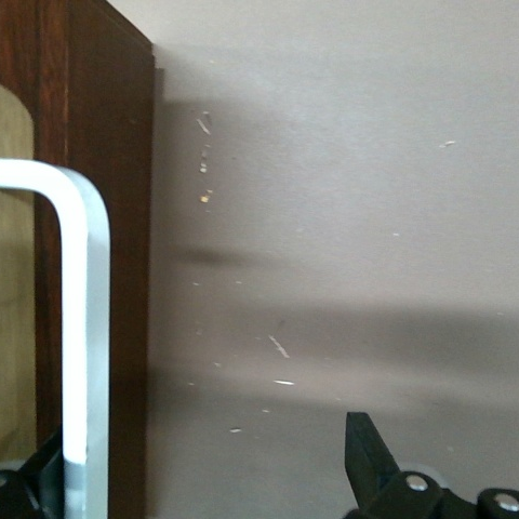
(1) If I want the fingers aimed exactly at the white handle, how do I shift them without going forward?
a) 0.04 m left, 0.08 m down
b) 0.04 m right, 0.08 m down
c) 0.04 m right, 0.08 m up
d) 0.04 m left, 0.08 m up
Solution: d
